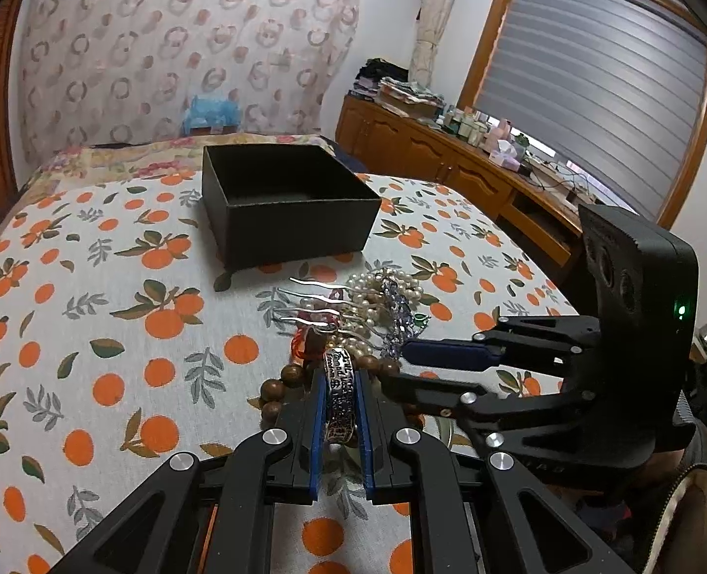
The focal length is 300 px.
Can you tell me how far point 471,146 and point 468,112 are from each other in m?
0.451

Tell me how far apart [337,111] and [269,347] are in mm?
2395

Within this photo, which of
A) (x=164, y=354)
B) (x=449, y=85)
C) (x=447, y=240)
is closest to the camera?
(x=164, y=354)

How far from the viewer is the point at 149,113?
1.373m

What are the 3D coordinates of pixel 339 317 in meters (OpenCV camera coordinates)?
(-0.009, 0.020, 0.201)

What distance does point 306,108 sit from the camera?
6.299ft

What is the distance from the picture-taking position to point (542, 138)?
1.388 meters

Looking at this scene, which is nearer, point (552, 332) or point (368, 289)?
point (552, 332)

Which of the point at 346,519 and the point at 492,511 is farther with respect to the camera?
the point at 346,519

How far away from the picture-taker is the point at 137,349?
14.7cm

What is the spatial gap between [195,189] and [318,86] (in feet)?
6.758

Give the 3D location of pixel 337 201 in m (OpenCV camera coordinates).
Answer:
(-0.012, -0.065, 0.223)

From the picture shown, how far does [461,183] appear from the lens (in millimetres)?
1424

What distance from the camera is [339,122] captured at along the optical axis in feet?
7.120

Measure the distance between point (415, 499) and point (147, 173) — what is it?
3.943ft

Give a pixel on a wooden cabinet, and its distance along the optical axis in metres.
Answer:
(440, 154), 1.496 metres

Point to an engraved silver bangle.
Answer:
[340,401]

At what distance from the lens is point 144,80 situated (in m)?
1.201

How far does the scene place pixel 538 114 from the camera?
1.352 meters

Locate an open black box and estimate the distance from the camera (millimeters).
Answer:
[287, 204], 201 millimeters
